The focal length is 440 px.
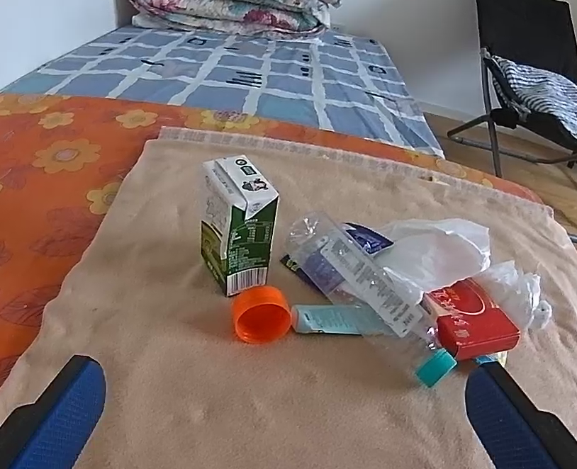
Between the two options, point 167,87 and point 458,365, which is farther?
point 167,87

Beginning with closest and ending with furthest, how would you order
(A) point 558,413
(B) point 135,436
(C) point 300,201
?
(B) point 135,436 < (A) point 558,413 < (C) point 300,201

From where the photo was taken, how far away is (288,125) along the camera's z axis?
0.751 metres

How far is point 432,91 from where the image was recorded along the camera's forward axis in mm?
1921

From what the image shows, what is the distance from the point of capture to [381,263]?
42.3cm

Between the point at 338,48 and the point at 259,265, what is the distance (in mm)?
1299

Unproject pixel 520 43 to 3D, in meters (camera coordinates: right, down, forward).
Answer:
(0.932, -0.766, 1.457)

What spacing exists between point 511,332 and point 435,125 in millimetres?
1671

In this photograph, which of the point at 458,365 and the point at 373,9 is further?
the point at 373,9

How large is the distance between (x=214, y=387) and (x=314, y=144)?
1.572 feet

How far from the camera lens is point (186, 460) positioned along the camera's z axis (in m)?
0.268

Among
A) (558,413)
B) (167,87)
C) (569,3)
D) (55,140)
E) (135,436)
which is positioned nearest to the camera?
(135,436)

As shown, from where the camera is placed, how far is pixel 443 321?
0.361 metres

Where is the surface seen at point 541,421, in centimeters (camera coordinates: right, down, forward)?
(5.6, 4.1, 7.9)

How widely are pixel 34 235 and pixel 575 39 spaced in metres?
2.306

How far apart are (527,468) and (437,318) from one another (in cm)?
30.3

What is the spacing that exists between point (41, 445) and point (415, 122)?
38.51 inches

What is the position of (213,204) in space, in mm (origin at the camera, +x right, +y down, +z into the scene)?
(-63, -25, 362)

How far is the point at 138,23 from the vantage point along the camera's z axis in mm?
1364

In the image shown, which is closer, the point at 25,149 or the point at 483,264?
the point at 483,264

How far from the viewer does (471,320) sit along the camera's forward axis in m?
0.365

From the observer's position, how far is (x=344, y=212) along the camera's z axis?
532mm

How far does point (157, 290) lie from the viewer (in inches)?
15.07
